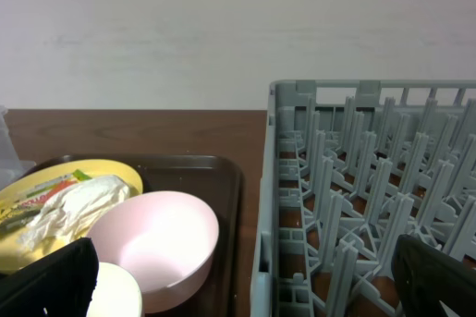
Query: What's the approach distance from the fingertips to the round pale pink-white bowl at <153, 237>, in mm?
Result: 166 mm
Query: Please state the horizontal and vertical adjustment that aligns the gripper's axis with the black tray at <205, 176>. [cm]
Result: Left: 4.7 cm, down: 12.9 cm
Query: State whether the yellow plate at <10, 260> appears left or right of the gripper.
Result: Left
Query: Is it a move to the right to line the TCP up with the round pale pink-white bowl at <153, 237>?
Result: No
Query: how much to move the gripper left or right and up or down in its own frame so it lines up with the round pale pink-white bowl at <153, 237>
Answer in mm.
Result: Left: 86 mm, down: 129 mm
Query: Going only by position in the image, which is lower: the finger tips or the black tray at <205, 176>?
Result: The finger tips
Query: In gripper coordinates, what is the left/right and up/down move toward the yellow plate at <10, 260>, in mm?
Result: Left: 225 mm, down: 145 mm
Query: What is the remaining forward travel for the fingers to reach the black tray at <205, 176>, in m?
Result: 0.290 m
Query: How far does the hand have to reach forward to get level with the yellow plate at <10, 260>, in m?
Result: 0.149 m
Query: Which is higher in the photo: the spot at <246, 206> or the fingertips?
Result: The spot at <246, 206>
